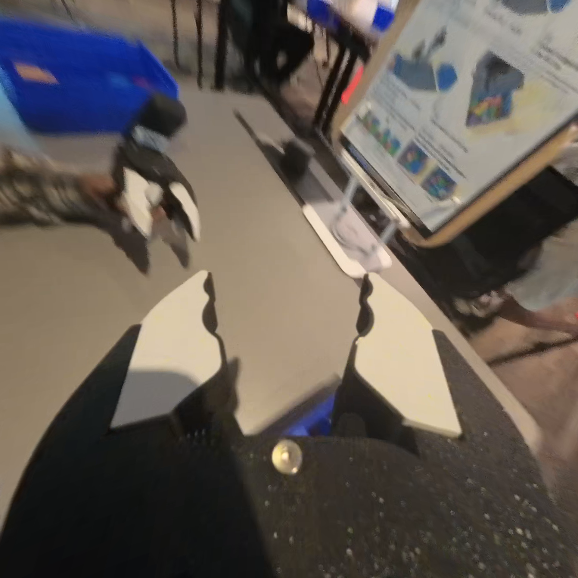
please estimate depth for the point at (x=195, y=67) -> 248.3 centimeters
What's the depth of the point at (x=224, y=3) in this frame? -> 104.3 centimeters
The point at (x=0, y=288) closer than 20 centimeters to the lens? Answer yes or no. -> No
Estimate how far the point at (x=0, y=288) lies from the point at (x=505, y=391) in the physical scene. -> 89.9 centimeters
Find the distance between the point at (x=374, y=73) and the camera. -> 44.2 centimeters
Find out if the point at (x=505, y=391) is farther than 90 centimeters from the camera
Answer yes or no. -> No
